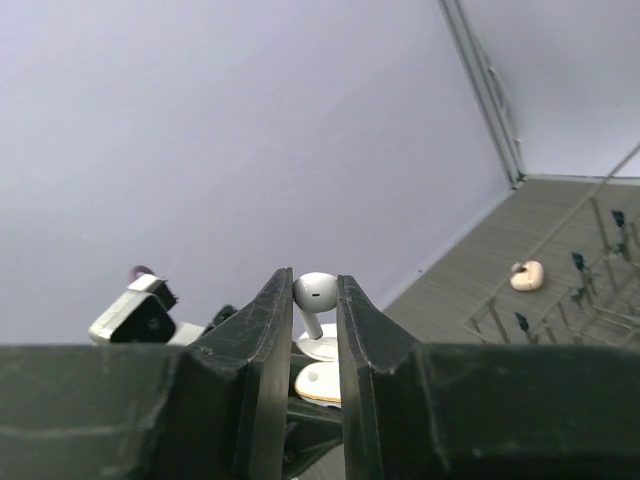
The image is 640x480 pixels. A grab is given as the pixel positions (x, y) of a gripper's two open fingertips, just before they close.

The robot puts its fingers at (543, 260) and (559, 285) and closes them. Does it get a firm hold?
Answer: No

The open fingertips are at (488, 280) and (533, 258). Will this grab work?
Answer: No

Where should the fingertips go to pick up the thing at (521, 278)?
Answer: [[502, 287], [552, 272]]

